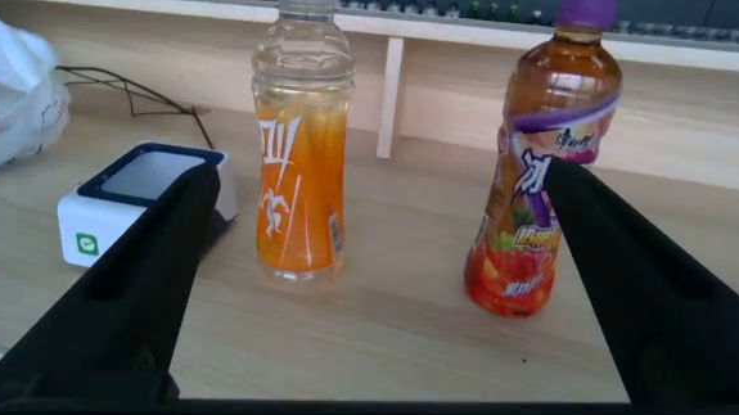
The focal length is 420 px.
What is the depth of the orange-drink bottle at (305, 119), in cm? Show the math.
True size ≈ 5.9 cm
Edges: (257, 119), (347, 119)
Apparent size = 347 - 257 = 90 px
Distance from the camera = focal length * true size / apparent size = 420 * 5.9 / 90 = 27.5 cm
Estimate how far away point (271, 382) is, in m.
0.261
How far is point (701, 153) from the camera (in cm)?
52.5
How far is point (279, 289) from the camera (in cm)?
33.2
